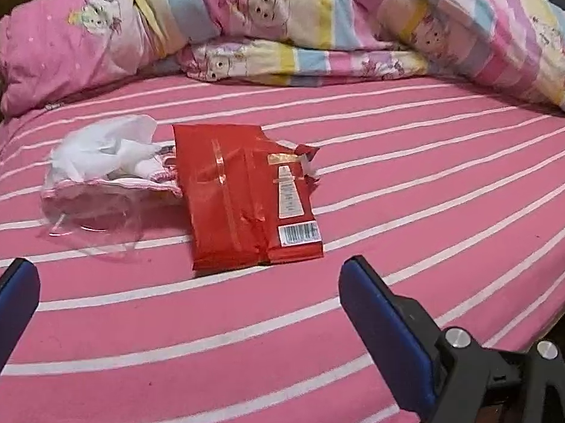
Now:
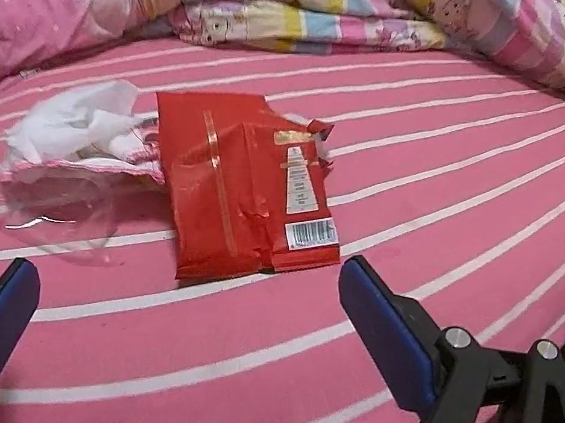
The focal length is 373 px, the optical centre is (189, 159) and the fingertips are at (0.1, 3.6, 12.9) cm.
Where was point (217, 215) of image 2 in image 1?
[225, 220]
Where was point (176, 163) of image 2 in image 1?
[192, 180]
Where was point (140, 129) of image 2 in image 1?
[160, 155]
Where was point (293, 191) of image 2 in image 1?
[284, 200]
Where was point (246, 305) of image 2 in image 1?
[249, 288]
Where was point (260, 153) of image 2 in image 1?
[257, 172]
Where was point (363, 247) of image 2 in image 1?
[343, 244]
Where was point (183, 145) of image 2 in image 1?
[196, 167]
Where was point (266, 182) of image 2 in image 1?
[263, 194]
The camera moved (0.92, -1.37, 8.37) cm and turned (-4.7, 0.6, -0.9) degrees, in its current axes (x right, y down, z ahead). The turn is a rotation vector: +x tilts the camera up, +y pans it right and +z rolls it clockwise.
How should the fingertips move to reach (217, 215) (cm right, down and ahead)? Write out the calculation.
Match in image 1: (225, 220)
Lens distortion: small
Without the rotation = (225, 220) rotated by (4.7, -0.6, 0.9) degrees = (220, 189)
Shift in y = 189 - 215 = -26 px
Pixels from centre = 189 - 159 = 30 px
Depth = (focal length * move down - pixels from centre * move ahead) / shift = (373 * (-1.37) - 30 * 8.37) / (-26) = (-511.01 - 251.1) / (-26) = -762.11 / (-26) = 29.3 cm
Right of the camera = (x - centre x) * depth / focal length = (217 - 189) * 29.3 / 373 = 2.2 cm
Down from the camera = (y - centre y) * depth / focal length = (215 - 159) * 29.3 / 373 = 4.4 cm
From the fingertips = (right, down, depth) - fingertips = (2.2, 4.4, 29.3) - (0.1, 3.6, 12.9) = (2.1, 0.8, 16.4) cm
Would closing now pinch that exact spot? no
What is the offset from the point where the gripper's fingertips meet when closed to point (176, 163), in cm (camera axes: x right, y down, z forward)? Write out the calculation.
Match in image 1: (192, 180)
Lens distortion: small
Without the rotation = (192, 180) rotated by (4.7, -0.6, 0.9) degrees = (188, 149)
Shift in y = 149 - 163 = -14 px
Pixels from centre = 149 - 159 = -10 px
Depth = (focal length * move down - pixels from centre * move ahead) / shift = (373 * (-1.37) - (-10) * 8.37) / (-14) = (-511.01 - (-83.7)) / (-14) = -427.31 / (-14) = 30.5 cm
Right of the camera = (x - centre x) * depth / focal length = (176 - 189) * 30.5 / 373 = -1.1 cm
Down from the camera = (y - centre y) * depth / focal length = (163 - 159) * 30.5 / 373 = 0.3 cm
From the fingertips = (right, down, depth) - fingertips = (-1.1, 0.3, 30.5) - (0.1, 3.6, 12.9) = (-1.2, -3.3, 17.6) cm
Would closing now pinch that exact spot? no
